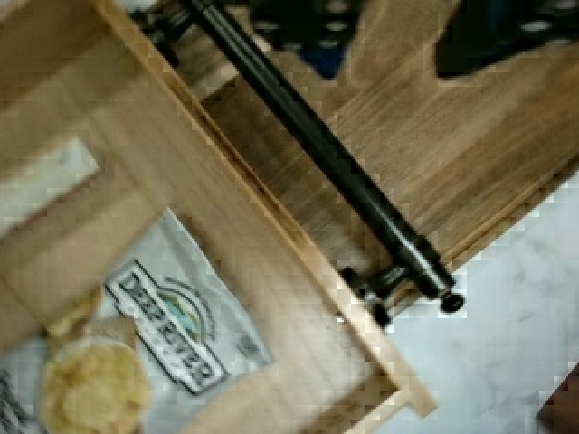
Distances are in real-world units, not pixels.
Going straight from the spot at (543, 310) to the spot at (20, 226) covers 0.392 m.
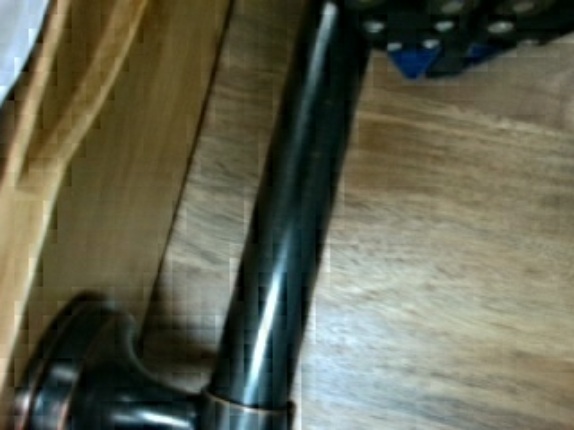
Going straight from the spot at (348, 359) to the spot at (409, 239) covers 0.051 m.
